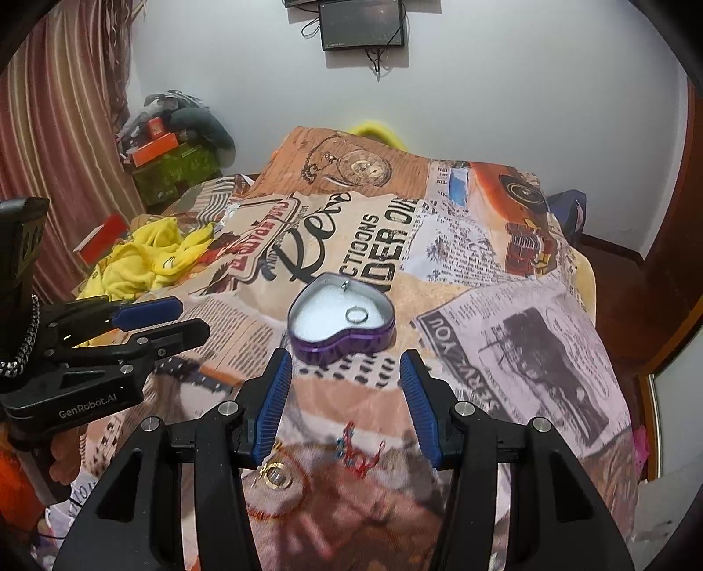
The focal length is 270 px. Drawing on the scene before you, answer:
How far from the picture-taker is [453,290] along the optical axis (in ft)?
0.972

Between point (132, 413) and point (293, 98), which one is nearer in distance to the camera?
point (132, 413)

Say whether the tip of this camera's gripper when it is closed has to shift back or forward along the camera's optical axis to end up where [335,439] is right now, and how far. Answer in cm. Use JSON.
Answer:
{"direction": "forward", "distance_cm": 5.8}

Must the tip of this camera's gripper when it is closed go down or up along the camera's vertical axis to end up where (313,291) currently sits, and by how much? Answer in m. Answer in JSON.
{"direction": "up", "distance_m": 0.035}

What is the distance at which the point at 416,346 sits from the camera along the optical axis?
0.256 m

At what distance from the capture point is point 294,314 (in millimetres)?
255

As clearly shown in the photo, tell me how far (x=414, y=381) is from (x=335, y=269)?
0.260m

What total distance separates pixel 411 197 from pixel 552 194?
1.270m

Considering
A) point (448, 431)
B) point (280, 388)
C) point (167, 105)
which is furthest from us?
point (167, 105)

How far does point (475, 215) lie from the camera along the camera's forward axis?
0.524 m

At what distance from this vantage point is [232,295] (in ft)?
0.941

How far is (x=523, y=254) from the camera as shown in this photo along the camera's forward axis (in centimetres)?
36.7

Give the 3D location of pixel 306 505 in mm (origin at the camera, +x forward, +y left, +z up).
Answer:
(146, 26, -152)

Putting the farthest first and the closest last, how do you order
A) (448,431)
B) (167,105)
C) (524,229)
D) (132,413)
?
(167,105) > (524,229) > (132,413) > (448,431)

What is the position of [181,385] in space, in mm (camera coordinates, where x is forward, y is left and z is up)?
(203, 146, -86)

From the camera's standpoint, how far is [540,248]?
37.5cm

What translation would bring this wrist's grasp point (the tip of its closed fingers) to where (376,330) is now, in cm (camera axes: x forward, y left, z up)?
(11.0, -2.9, 0.0)

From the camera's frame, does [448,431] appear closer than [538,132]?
Yes

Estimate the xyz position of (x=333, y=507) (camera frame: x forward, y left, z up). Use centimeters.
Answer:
(14.6, 0.7, -15.2)

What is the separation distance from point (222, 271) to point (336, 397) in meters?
0.262

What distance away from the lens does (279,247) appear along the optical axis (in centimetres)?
36.0

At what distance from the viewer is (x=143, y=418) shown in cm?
19.2

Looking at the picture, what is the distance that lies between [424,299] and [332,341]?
0.124 meters

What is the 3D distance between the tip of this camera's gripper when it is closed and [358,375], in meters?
0.108

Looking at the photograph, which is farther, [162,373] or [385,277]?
[385,277]

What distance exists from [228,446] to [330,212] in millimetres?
391

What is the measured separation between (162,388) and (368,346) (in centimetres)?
20.6
